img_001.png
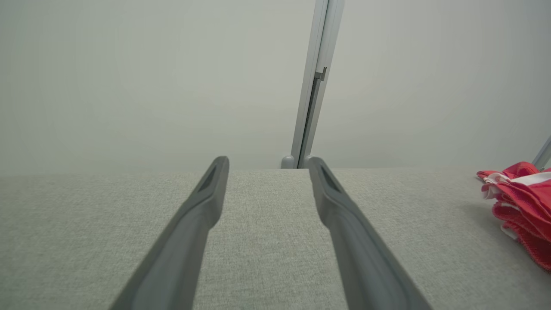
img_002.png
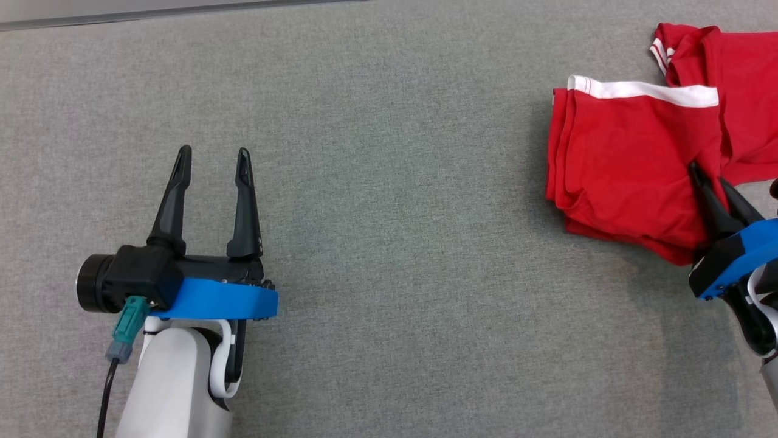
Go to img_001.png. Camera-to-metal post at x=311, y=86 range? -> 582 millimeters
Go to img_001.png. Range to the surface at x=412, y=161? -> 749 millimeters
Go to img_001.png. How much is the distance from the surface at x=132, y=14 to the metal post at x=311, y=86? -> 442 millimeters
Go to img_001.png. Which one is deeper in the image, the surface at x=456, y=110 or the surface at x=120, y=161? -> The surface at x=456, y=110
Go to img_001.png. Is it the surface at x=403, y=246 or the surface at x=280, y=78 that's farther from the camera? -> The surface at x=280, y=78
